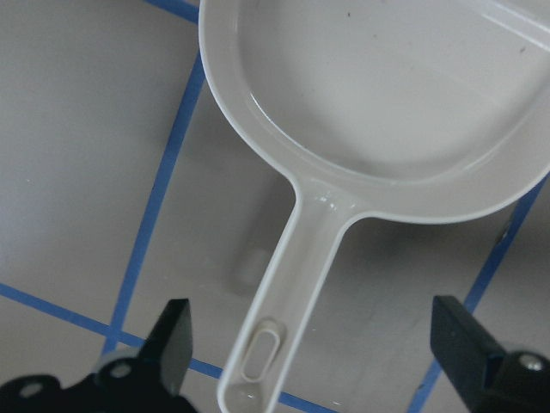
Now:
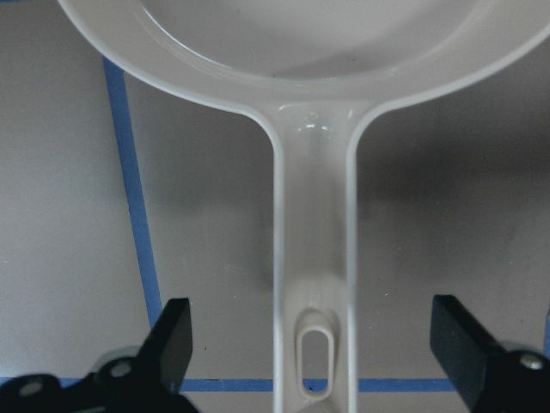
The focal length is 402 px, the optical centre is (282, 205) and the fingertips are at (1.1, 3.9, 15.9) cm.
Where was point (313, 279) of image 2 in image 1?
[282, 298]
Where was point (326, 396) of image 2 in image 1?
[258, 381]
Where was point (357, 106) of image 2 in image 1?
[359, 203]
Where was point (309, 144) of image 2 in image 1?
[318, 211]
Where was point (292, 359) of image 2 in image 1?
[245, 346]
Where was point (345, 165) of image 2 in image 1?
[335, 237]
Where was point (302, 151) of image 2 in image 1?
[311, 213]
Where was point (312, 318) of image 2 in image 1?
[270, 324]
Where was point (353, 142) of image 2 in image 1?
[346, 225]
